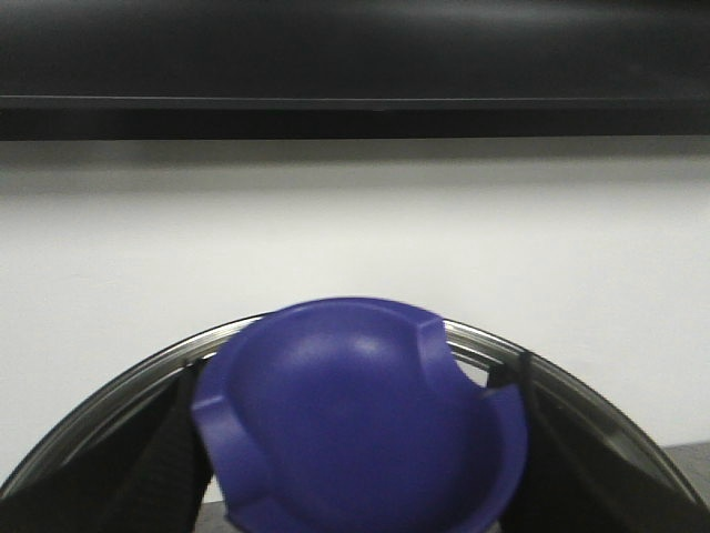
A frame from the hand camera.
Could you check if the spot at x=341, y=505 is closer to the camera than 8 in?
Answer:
yes
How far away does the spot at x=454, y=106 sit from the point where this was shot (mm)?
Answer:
310 mm from the camera.
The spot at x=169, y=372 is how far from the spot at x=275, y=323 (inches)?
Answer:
Approximately 1 in.
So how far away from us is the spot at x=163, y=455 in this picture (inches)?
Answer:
It's roughly 4 in from the lens.
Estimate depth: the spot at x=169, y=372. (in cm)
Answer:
It's roughly 10 cm from the lens.
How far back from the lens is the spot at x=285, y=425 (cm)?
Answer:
Around 10 cm.
